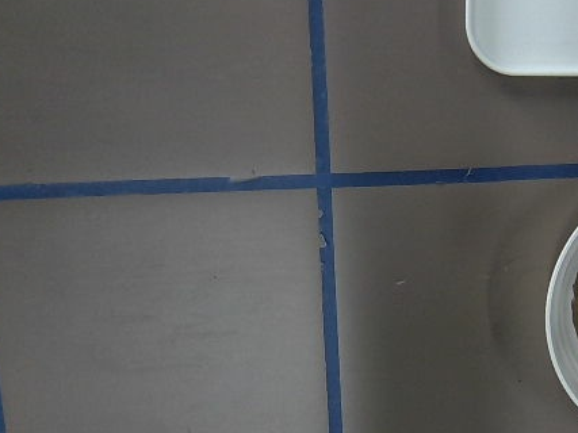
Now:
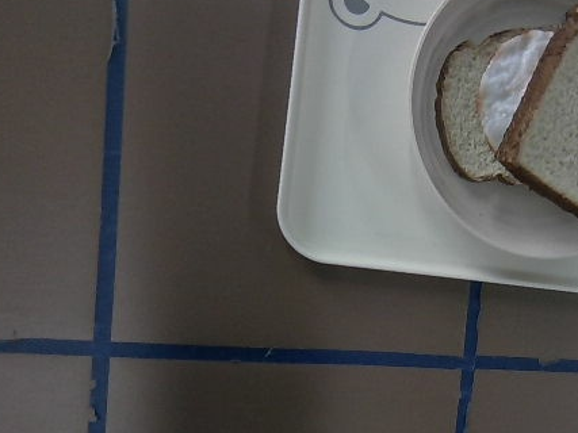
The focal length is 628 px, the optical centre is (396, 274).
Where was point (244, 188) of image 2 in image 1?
[432, 13]
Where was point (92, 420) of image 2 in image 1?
[324, 243]
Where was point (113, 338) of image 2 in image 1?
[333, 168]
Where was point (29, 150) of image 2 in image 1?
[245, 4]
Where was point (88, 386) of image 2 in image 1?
[317, 213]
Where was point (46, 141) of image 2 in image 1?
out of view
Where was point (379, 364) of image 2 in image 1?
[575, 173]
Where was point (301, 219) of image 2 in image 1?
[487, 37]
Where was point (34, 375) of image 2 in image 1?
[273, 206]
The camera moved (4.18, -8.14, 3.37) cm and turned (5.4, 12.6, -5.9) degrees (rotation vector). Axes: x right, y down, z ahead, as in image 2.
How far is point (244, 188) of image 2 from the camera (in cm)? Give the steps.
Match in image 1: (432, 13)
Lens distortion: small
Without the rotation = (432, 13) rotated by (-5.4, -12.6, 5.9) degrees = (317, 76)
Shift in y = 76 - 188 = -112 px
Pixels from centre = 76 - 274 = -198 px
Depth = (focal length * move down - pixels from centre * move ahead) / shift = (628 * (-8.14) - (-198) * 3.37) / (-112) = (-5111.92 - (-667.26)) / (-112) = -4444.66 / (-112) = 39.7 cm
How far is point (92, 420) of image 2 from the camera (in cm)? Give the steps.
Match in image 1: (324, 243)
Lens distortion: small
Without the rotation = (324, 243) rotated by (-5.4, -12.6, 5.9) degrees = (179, 287)
Shift in y = 287 - 420 = -133 px
Pixels from centre = 287 - 274 = 13 px
Depth = (focal length * move down - pixels from centre * move ahead) / shift = (628 * (-8.14) - 13 * 3.37) / (-133) = (-5111.92 - 43.81) / (-133) = -5155.73 / (-133) = 38.8 cm
